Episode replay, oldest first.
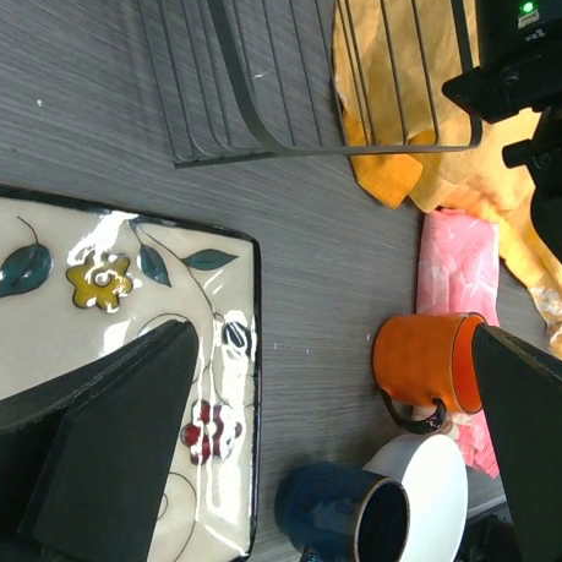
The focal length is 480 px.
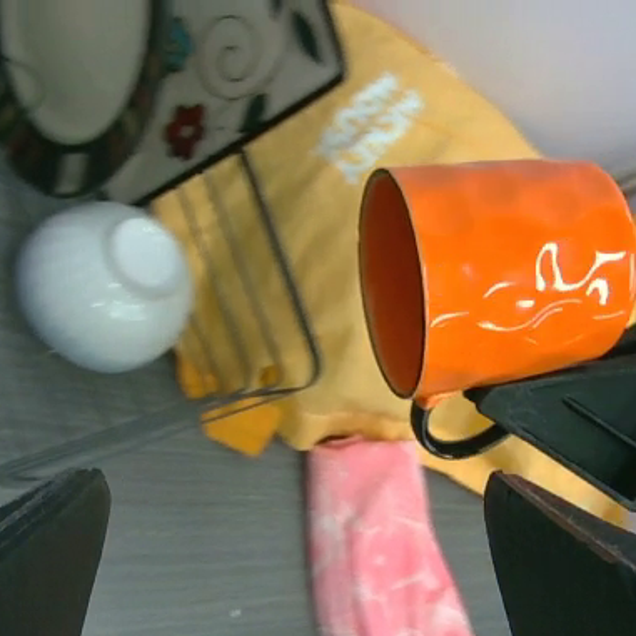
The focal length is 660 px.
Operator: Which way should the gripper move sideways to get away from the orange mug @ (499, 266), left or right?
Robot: left
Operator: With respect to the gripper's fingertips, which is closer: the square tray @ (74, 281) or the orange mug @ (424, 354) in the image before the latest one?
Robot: the square tray
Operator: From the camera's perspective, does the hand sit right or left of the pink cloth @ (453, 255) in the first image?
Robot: left
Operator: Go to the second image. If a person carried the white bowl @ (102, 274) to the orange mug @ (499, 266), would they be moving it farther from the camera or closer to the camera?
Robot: closer
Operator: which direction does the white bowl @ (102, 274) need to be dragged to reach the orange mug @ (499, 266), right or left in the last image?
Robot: right
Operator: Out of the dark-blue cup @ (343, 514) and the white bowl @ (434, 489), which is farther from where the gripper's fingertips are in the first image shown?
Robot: the white bowl
